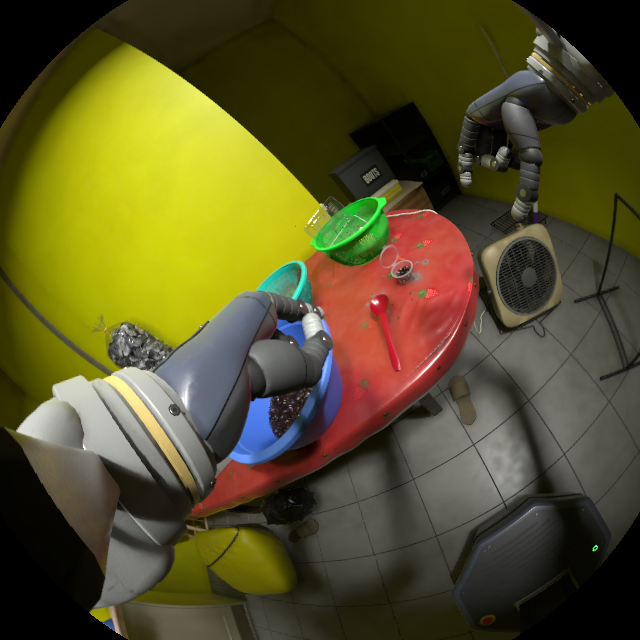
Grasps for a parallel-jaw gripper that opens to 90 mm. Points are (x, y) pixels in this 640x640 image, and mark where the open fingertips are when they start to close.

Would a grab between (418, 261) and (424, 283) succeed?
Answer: No

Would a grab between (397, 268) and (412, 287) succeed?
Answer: Yes

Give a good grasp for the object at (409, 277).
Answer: [[395, 283], [417, 269]]

